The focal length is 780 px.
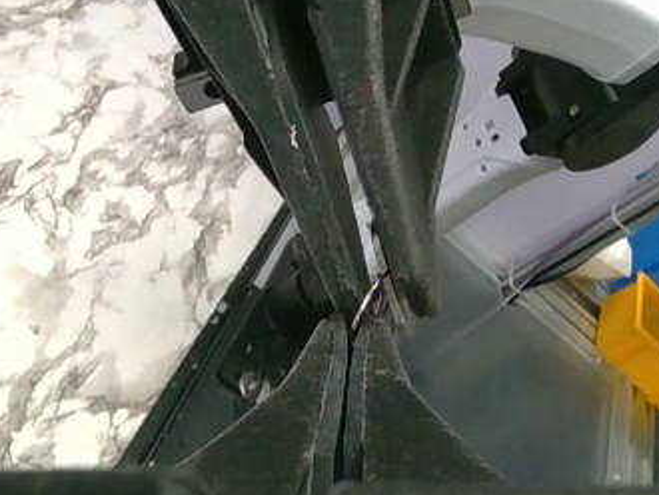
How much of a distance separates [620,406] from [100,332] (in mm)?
712

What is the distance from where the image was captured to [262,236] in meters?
0.803

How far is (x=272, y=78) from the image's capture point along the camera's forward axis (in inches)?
5.88

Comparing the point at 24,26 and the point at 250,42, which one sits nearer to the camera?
the point at 250,42

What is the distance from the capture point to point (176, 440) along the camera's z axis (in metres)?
0.640

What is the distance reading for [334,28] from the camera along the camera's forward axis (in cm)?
14.4

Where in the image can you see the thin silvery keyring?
(372, 298)

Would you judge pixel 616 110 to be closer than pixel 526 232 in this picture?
Yes

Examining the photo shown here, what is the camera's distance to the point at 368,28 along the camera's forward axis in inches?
5.60

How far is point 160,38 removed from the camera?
85.1 centimetres

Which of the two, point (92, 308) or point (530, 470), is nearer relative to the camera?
point (92, 308)

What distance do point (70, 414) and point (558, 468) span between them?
0.568 metres

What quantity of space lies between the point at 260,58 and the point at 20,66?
25.49 inches

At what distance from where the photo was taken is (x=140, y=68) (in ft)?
2.670

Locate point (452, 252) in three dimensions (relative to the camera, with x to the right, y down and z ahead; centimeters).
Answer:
(15.5, 0.6, 97.8)

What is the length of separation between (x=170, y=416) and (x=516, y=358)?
0.472m

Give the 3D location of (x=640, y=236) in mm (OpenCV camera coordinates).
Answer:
(477, -17, 1167)

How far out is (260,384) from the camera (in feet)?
2.330
